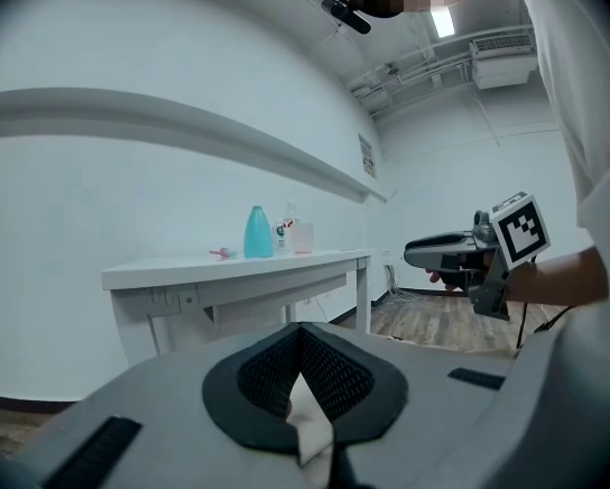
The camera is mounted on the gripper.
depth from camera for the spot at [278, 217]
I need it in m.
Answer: The depth is 1.17 meters.
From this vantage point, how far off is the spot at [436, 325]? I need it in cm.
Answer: 132 centimeters.
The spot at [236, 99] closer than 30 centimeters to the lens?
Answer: no
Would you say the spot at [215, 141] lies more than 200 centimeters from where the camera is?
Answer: no
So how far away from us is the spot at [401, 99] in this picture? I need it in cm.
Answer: The spot at [401, 99] sits about 212 centimeters away.
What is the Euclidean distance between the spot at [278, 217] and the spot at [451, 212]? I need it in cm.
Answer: roughly 243 centimeters
